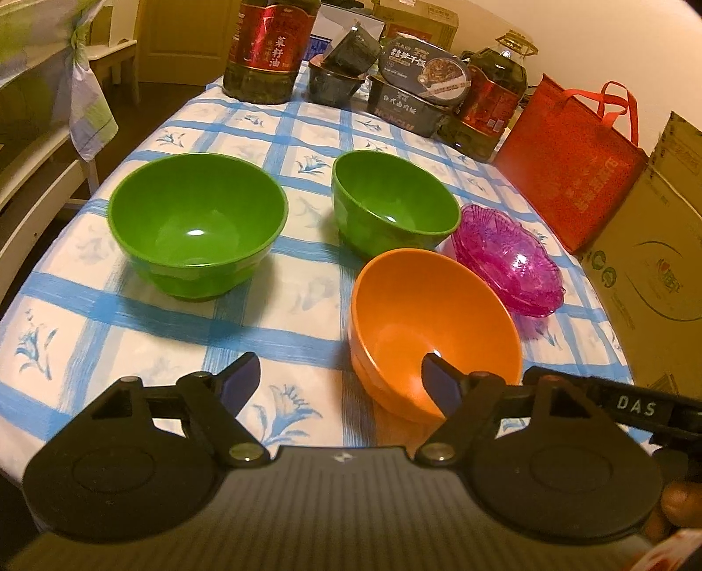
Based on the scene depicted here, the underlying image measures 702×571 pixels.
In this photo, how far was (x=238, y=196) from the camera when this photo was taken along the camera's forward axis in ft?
0.96

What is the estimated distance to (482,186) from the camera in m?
0.62

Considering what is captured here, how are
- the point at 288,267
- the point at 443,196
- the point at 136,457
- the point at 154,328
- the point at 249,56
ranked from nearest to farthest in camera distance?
1. the point at 136,457
2. the point at 154,328
3. the point at 288,267
4. the point at 443,196
5. the point at 249,56

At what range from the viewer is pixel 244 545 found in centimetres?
3.6

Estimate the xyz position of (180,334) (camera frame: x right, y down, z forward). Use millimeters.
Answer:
(-131, 46, 240)

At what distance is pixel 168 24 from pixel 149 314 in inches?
83.87

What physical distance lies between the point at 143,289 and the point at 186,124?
338mm

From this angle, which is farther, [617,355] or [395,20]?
[395,20]

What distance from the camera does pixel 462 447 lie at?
6.1 cm

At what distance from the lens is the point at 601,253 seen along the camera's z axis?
1.695 feet

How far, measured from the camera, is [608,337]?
1.374 feet

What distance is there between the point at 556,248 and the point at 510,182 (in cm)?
24.2

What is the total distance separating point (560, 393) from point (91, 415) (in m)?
0.13

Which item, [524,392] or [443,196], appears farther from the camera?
[443,196]

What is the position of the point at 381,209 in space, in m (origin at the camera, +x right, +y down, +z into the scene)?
(0.049, -0.085, 0.400)

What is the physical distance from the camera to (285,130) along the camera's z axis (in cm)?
51.9

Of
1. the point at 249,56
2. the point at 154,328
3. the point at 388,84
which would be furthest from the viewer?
the point at 388,84

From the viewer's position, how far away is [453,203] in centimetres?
35.7

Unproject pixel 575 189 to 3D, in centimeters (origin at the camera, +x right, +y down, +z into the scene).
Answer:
(49.1, -18.7, 54.3)

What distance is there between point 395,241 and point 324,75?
500 millimetres

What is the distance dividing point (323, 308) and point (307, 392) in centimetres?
8.4

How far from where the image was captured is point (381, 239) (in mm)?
307

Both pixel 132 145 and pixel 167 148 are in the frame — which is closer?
pixel 167 148
